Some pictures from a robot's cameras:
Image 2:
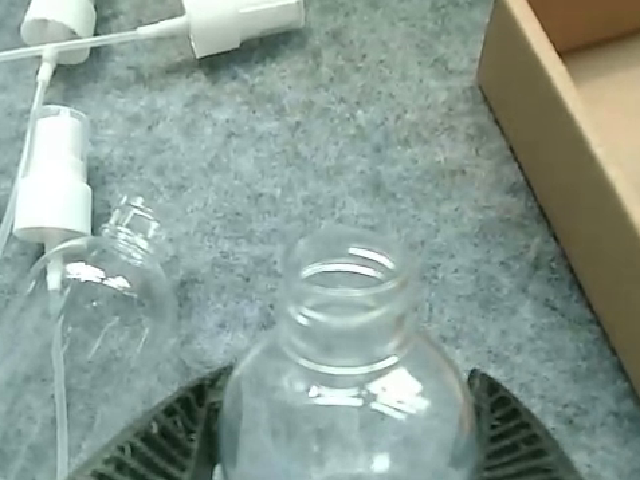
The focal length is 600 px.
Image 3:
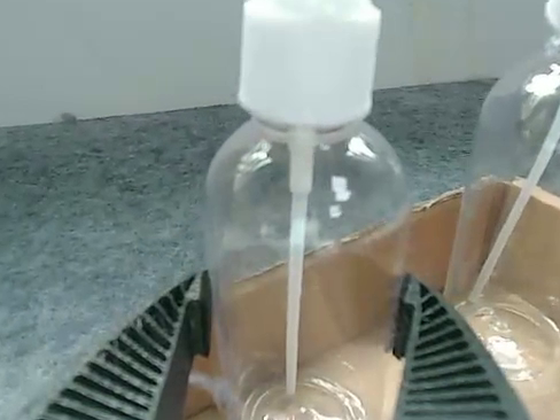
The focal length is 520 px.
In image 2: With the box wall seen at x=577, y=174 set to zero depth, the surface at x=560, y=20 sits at 3 cm.
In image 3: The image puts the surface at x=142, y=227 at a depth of 23 cm.
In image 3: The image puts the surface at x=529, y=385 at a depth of 16 cm.
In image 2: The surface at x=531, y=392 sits 17 cm from the camera.
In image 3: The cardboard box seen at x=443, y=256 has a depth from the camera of 19 cm.
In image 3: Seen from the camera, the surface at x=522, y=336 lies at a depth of 18 cm.
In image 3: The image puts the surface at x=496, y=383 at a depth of 9 cm.
